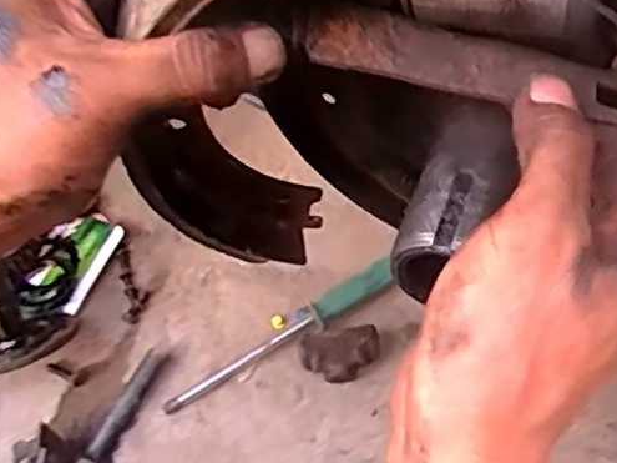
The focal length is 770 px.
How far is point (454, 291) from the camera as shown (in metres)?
0.21

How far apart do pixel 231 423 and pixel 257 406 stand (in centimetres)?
2.7

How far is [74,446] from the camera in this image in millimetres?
719

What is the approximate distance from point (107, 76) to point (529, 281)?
0.14 meters

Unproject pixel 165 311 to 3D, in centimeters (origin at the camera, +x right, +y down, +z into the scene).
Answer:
(-13.2, 7.6, 76.6)

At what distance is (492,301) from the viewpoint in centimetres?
20.7

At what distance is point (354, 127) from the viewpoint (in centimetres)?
37.9

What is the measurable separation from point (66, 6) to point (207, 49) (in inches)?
1.91

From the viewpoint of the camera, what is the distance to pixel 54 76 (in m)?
0.24

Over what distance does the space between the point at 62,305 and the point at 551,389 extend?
63.2 centimetres

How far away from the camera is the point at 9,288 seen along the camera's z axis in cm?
79.5

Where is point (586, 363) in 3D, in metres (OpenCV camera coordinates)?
(0.080, 0.038, 0.212)

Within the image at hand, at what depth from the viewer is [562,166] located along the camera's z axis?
217mm

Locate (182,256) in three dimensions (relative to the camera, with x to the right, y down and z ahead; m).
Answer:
(-0.122, 0.025, 0.806)

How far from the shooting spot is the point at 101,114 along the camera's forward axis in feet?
0.79

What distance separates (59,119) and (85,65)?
0.059 feet

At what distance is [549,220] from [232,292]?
22.96 inches

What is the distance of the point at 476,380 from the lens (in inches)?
8.13
